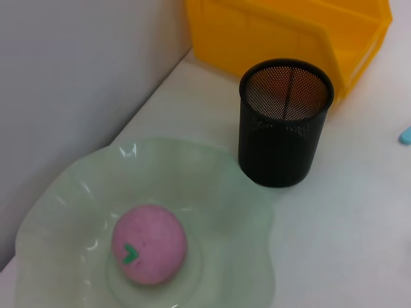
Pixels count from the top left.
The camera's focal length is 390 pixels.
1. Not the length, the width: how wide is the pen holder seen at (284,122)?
75 mm
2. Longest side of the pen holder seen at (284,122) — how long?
129 mm
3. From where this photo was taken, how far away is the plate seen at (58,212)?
358 mm
